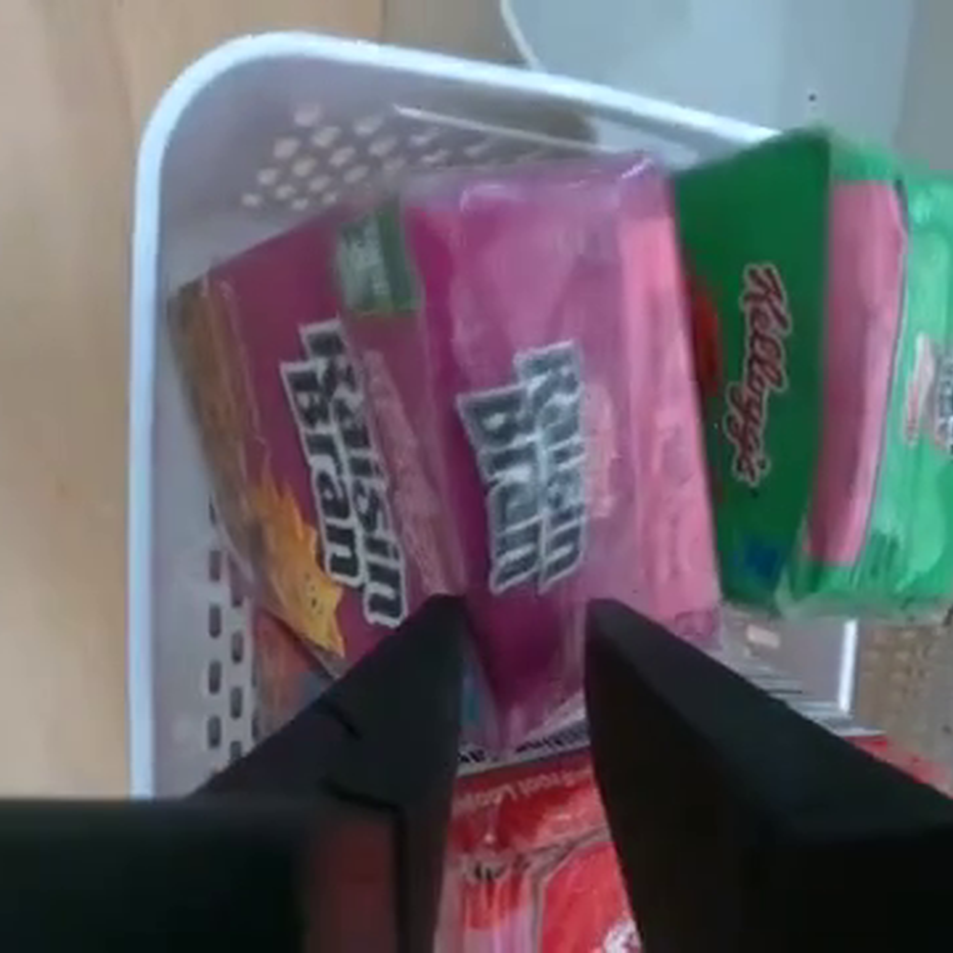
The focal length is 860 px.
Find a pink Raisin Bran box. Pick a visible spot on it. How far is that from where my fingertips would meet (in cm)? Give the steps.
Where the fingertips would meet: pixel (540, 627), depth ≈ 10.9 cm
Pink Raisin Bran box: pixel (438, 353), depth ≈ 9.5 cm
Ahead = object depth − fingertip depth = 9.5 − 10.9 = -1.4 cm
Right of the fingertips ≈ -1.3 cm
Down from the fingertips ≈ -3.3 cm
Straight-line distance = √(ahead² + right² + down²) = √((-1.4)² + (-1.3)² + (-3.3)²) = 3.8 cm
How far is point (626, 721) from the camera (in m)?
0.085
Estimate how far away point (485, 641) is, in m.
0.099
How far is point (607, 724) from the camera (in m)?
0.091
